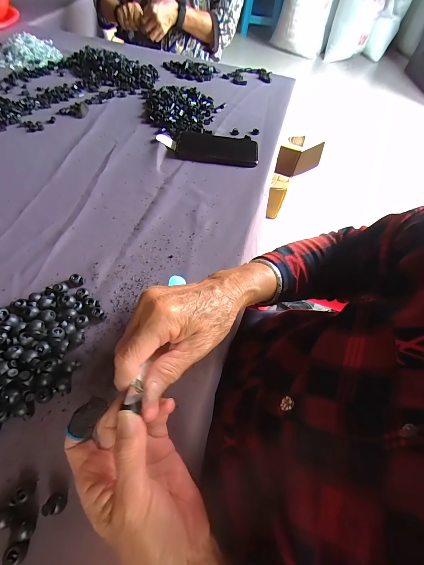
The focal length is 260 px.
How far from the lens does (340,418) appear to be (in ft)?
0.637

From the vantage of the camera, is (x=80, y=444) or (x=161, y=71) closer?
(x=80, y=444)

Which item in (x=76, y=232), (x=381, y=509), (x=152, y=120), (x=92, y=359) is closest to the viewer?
(x=381, y=509)

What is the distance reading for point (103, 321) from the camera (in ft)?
1.070

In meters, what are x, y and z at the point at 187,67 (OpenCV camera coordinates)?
(-0.069, -0.599, 0.728)

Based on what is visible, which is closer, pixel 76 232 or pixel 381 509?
pixel 381 509

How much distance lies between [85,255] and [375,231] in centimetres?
37.5

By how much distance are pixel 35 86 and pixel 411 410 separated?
2.947 feet

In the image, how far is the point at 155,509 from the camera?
0.168m

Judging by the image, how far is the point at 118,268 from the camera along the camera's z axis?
36.9 centimetres

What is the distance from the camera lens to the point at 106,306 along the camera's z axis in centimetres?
33.6

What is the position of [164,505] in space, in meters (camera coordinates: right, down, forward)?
(-0.031, 0.147, 0.173)

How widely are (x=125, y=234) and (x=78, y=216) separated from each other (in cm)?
8.6

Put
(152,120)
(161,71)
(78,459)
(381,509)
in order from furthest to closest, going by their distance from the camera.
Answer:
1. (161,71)
2. (152,120)
3. (78,459)
4. (381,509)

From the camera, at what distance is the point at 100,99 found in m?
0.609

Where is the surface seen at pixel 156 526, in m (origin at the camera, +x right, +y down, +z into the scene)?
(-0.035, 0.153, 0.164)

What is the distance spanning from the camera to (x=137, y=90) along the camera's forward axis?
653 mm

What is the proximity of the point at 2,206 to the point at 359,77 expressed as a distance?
2.805 meters

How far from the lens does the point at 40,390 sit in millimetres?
272

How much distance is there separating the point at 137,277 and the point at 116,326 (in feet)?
0.248

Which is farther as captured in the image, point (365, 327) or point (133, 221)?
point (133, 221)

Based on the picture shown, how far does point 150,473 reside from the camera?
209 millimetres

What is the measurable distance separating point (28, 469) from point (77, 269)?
0.748ft
